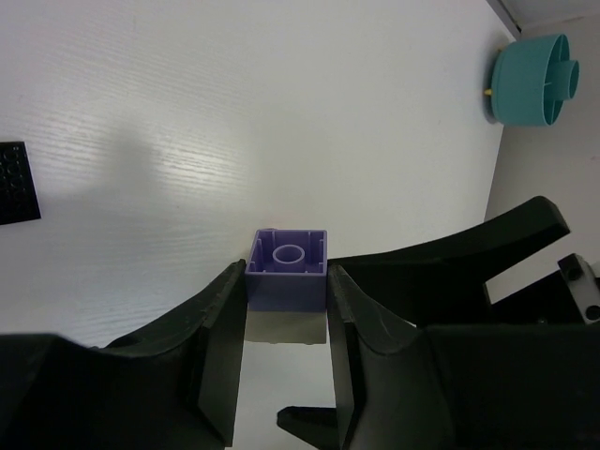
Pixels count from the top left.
How far is point 528,42 from where the picture was taken?

0.608 m from the camera.

How far is point 142,85 from where the picture was taken?

0.259 m from the camera.

How far is point 14,284 from where the picture was taken?

0.228 m from the camera.

